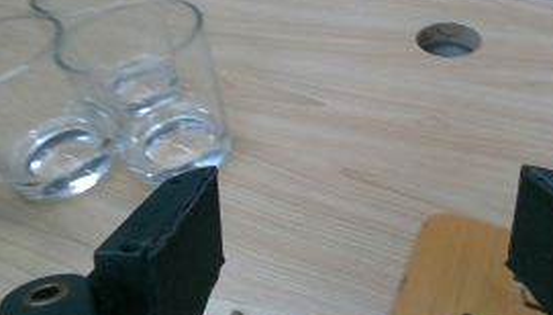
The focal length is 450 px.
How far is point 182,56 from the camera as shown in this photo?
216 mm

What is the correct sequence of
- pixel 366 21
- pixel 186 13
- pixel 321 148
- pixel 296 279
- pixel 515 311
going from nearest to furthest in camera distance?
pixel 515 311
pixel 296 279
pixel 186 13
pixel 321 148
pixel 366 21

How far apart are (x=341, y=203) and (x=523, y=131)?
0.121 metres

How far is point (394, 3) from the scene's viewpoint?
383mm

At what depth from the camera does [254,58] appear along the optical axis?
35.4 cm

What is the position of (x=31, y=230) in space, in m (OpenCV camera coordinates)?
(-0.136, 0.041, 0.265)

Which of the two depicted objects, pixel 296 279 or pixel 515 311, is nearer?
pixel 515 311

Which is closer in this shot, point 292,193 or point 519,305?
point 519,305

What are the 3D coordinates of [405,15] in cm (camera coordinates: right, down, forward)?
(10.9, -12.0, 36.6)

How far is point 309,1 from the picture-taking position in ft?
1.336

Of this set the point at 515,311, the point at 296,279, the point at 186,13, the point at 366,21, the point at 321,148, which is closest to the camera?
the point at 515,311

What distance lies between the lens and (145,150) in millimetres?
248

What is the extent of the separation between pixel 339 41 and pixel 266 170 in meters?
0.144

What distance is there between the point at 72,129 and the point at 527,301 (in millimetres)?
250

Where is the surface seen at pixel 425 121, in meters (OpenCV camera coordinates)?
(0.095, -0.023, 0.273)

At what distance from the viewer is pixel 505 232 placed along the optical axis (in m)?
0.205

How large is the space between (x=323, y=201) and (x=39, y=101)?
0.502 feet

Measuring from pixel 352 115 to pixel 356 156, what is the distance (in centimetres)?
3.8

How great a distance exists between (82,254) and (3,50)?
129 mm

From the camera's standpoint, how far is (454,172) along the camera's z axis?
24.1 centimetres

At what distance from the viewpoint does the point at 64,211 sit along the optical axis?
271 mm

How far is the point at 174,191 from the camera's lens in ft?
0.289

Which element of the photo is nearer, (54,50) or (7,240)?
(54,50)
